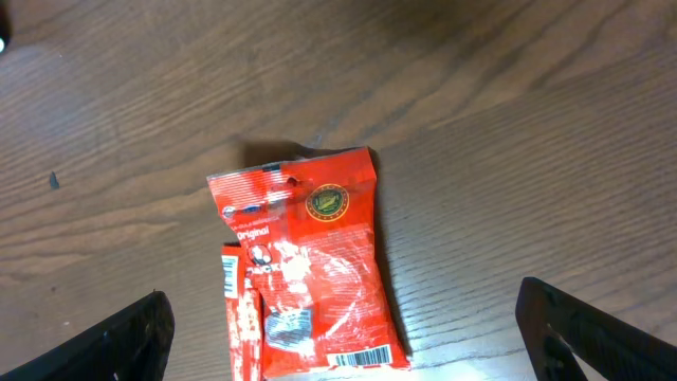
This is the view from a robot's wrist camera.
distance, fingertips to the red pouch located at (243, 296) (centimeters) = 19.6
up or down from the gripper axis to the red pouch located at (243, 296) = down
